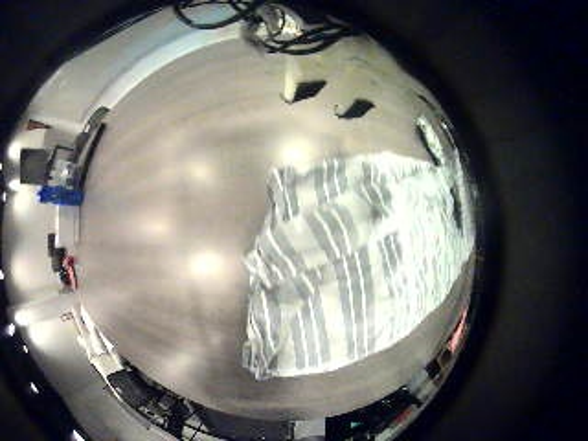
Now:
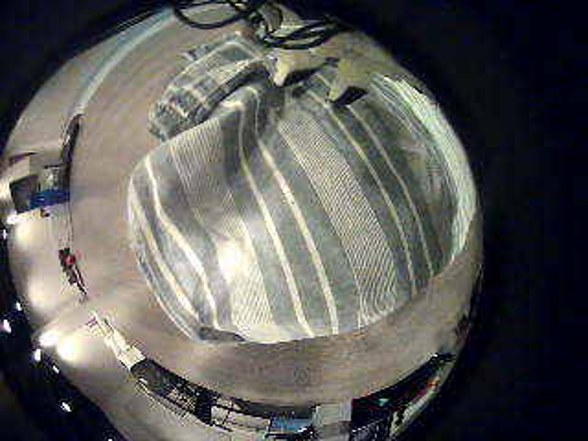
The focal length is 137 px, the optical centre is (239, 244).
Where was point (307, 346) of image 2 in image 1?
[300, 377]
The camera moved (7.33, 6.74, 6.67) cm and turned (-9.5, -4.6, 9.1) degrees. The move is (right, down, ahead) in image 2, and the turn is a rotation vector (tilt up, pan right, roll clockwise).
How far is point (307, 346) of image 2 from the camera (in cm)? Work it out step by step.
In image 1: (300, 377)
Lens distortion: too large to triangulate
Depth by eye ≈ 9.6 cm
